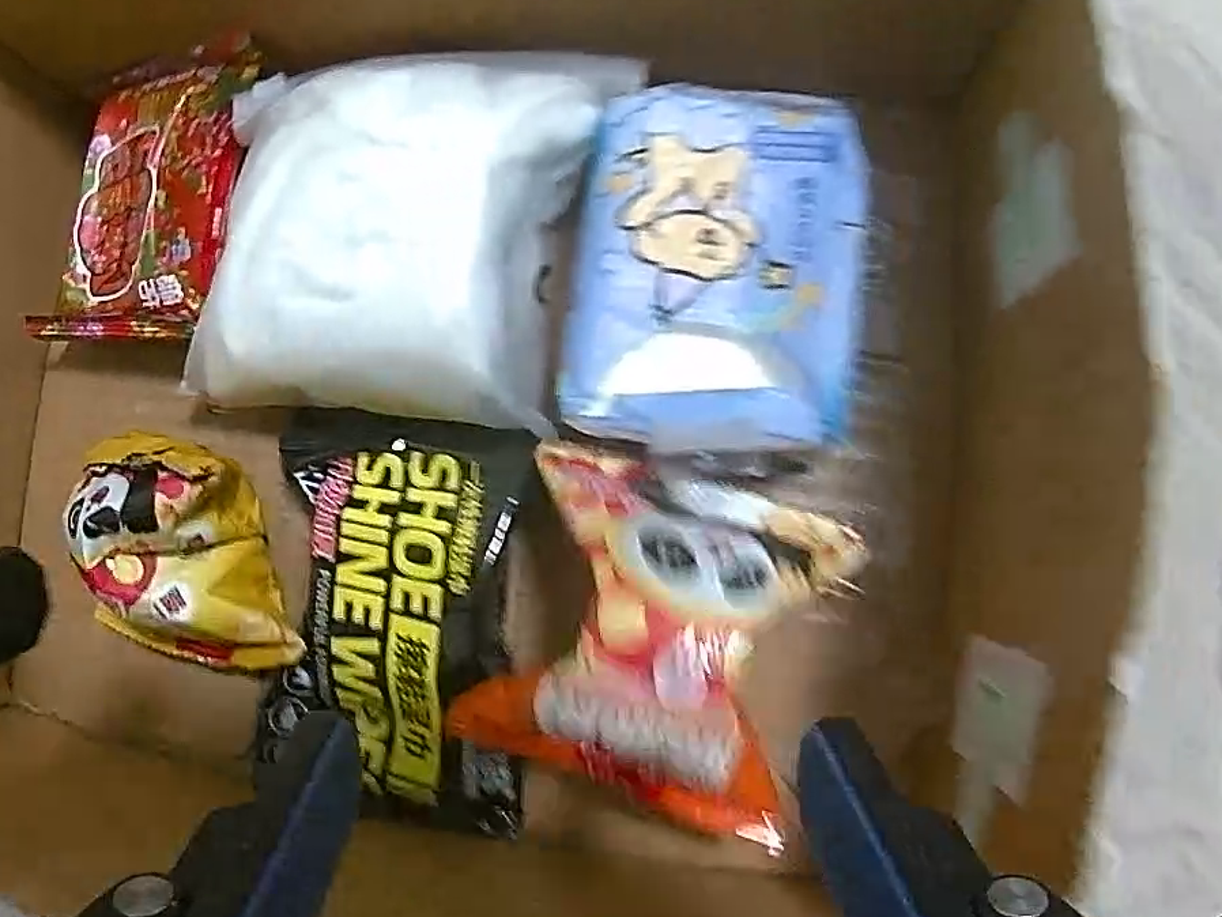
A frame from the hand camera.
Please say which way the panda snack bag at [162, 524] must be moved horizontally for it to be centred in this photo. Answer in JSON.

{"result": "right"}

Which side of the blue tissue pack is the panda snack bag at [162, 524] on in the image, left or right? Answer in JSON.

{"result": "left"}

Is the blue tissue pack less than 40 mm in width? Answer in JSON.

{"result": false}

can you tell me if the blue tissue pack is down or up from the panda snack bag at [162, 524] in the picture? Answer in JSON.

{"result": "up"}

